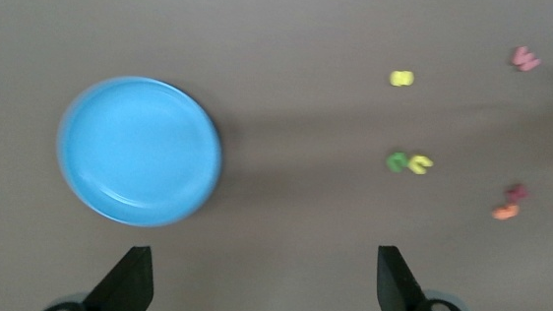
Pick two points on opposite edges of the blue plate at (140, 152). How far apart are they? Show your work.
Physical size ≈ 19.6 cm
Opposite edges: (107, 216), (171, 86)
Size in the image = sqrt((171 - 107)^2 + (216 - 86)^2) = 145 px
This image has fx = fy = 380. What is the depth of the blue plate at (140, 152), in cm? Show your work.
Depth = focal length * physical size / size in the image = 380 * 19.6 / 145 = 51.4 cm
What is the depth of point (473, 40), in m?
0.512
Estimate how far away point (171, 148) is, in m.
0.506
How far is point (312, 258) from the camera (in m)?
0.560
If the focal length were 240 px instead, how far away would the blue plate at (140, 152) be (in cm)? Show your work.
Depth = focal length * physical size / size in the image = 240 * 19.6 / 145 = 32.4 cm
